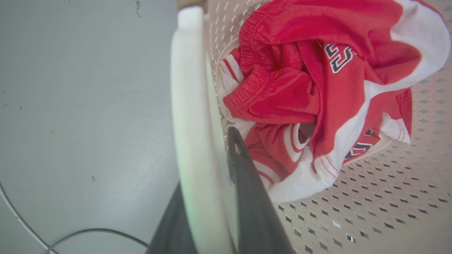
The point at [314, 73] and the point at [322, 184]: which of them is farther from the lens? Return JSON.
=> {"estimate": "point at [322, 184]"}
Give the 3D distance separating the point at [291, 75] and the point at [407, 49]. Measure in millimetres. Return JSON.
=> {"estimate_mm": 89}
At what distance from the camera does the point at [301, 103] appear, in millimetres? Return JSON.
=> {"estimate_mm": 147}
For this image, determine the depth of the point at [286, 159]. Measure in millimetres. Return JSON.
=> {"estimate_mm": 160}
